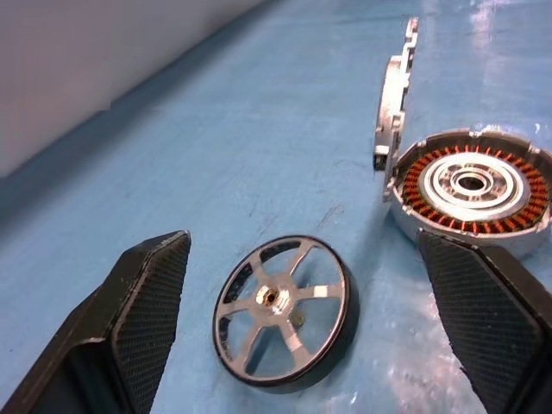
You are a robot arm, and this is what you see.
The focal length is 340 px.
Question: How far does the camera sit from point (291, 59)? In m, please.
Answer: approximately 0.472 m

Question: Which is closer to where the photo was taken from, point (370, 341) or point (366, 270)?
Answer: point (370, 341)

Question: Point (239, 400) and point (366, 286): which is further from the camera?
Answer: point (366, 286)

Question: Q: distance between point (135, 307) and point (370, 341)? In m, please.
Answer: approximately 0.143 m

Question: For the log: distance between point (239, 400) and point (291, 59)? In m, please.
Answer: approximately 0.431 m

Question: Is point (66, 235) set back farther from the camera than point (135, 307)?
Answer: yes

